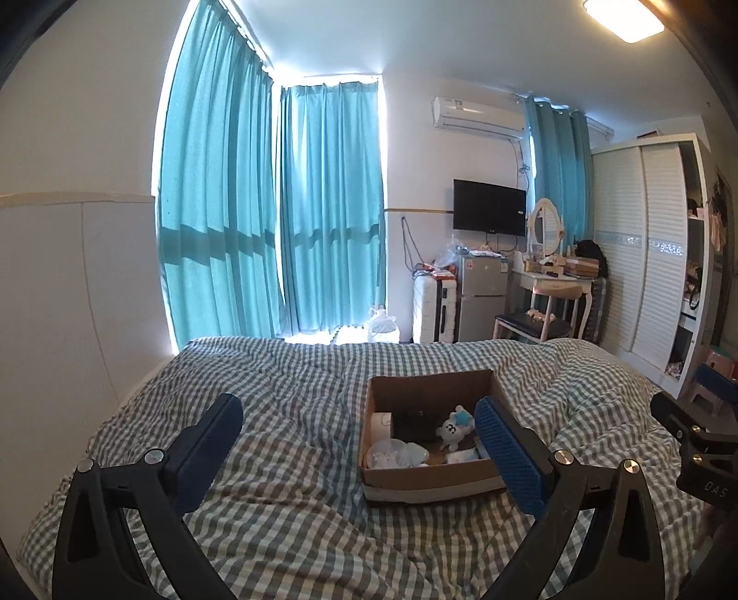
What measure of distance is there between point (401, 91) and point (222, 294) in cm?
227.1

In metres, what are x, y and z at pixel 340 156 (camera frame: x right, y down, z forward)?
(-0.156, -1.396, 2.202)

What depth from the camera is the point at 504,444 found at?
83 mm

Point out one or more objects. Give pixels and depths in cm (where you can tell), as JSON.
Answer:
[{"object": "white suitcase", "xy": [431, 307], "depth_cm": 206.1}, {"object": "small fridge", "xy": [482, 298], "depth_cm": 205.1}, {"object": "white roll", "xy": [382, 425], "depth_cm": 40.2}, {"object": "checked bed cover", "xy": [295, 416]}, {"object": "open cardboard box", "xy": [429, 478], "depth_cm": 30.2}, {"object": "blue tuft", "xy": [455, 427], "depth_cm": 42.4}]

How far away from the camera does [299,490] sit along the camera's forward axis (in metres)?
0.306

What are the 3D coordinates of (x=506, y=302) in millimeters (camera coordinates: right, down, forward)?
(1228, -118, 2125)

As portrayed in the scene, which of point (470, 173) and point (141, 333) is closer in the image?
point (141, 333)

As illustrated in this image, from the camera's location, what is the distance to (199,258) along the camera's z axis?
1148mm

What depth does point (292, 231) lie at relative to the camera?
2377mm

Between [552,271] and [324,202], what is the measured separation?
2.095 meters

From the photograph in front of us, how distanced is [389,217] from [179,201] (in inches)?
67.82

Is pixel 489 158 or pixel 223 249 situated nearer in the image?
pixel 223 249

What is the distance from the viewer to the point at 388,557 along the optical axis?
24.5 cm

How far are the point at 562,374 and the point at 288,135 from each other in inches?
101.97

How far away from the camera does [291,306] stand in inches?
99.42

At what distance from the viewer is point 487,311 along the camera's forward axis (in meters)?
2.075

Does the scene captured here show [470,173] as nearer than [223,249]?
No

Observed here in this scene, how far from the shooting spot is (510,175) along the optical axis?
6.897ft
